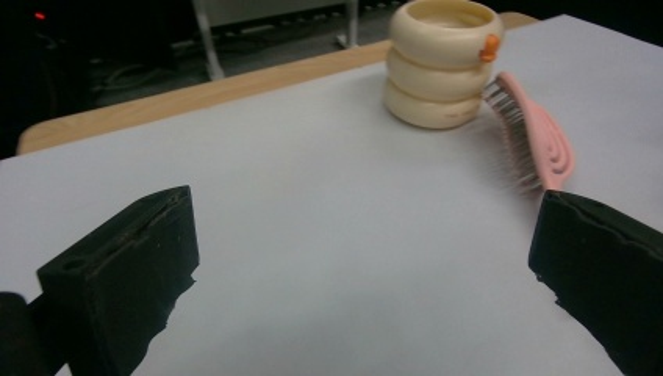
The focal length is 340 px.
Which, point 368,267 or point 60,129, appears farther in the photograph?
point 60,129

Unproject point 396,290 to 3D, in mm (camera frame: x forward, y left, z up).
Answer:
(224, -43, -67)

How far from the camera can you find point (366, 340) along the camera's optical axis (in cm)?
20.2

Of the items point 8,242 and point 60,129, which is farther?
point 60,129

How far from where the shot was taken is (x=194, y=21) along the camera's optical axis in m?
1.69

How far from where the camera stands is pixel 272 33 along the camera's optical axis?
6.774ft

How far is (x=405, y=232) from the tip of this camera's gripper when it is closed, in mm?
153

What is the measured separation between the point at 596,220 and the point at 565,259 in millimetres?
12

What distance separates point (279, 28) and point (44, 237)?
2125 millimetres

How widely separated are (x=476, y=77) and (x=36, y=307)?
32.8cm

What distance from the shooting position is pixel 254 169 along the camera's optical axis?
12.08 inches

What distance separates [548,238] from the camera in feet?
0.27

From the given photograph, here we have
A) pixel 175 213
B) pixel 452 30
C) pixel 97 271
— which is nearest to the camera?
pixel 97 271

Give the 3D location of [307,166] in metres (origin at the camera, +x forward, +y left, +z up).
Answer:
(0.309, 0.022, 0.020)

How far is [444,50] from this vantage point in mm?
283

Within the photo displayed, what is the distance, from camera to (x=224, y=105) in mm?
383

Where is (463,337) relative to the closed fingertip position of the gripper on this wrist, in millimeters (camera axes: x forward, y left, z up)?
(89, -69, -82)

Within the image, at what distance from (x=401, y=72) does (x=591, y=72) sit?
28.5cm

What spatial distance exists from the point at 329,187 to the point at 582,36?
1.575ft

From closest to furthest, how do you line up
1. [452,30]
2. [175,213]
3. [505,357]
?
[175,213] → [505,357] → [452,30]

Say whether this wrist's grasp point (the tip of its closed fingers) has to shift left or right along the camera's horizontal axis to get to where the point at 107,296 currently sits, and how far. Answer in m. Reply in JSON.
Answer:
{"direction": "left", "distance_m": 0.049}

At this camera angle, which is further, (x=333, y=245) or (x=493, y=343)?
(x=333, y=245)

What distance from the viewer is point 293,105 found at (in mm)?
380

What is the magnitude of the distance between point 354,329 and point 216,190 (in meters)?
0.16

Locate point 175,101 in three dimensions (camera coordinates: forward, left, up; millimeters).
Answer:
(429, 197, 111)

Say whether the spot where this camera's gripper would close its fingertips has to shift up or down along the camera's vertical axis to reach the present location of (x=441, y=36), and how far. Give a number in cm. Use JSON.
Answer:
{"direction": "up", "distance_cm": 13.3}

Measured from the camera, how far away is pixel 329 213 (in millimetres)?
270
